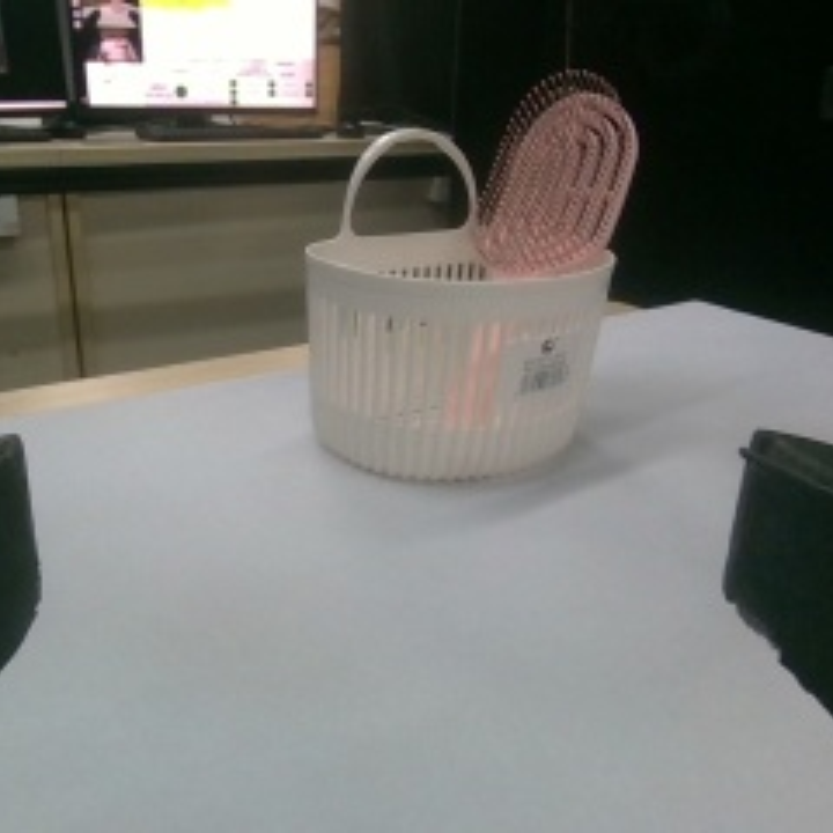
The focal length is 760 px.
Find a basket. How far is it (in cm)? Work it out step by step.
Pixel: (449, 352)
Edge pixels: (306, 280), (591, 345)
Size in the image = √((591 - 306)² + (345 - 280)²) = 292 px
Physical size ≈ 13.9 cm
Depth = focal length × physical size / size in the image = 760 × 13.9 / 292 = 36.2 cm
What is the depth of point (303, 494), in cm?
35.1
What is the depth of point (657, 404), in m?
0.458
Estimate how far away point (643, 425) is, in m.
0.429
